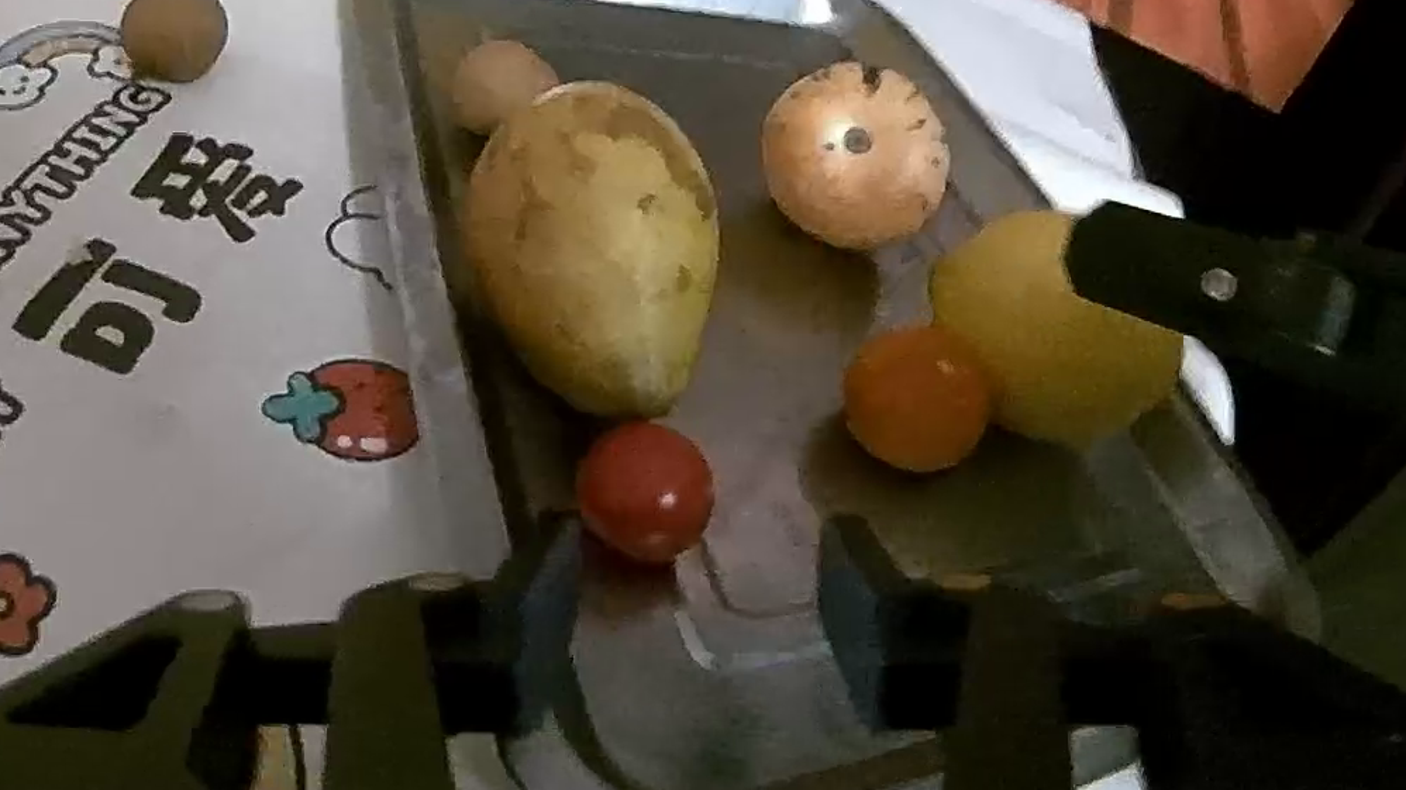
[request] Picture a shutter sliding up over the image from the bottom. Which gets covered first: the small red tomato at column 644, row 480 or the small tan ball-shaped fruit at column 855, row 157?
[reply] the small red tomato
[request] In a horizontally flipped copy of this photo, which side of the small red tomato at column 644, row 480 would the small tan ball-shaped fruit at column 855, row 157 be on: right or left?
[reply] left
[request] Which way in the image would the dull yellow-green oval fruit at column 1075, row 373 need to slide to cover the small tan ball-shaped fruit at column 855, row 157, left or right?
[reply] left
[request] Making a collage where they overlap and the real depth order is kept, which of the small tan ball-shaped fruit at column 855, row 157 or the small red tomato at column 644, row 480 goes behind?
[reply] the small tan ball-shaped fruit
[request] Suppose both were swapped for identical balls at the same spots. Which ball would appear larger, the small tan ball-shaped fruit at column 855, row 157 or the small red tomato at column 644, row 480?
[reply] the small red tomato
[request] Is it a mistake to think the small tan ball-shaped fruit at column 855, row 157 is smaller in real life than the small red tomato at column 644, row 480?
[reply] yes
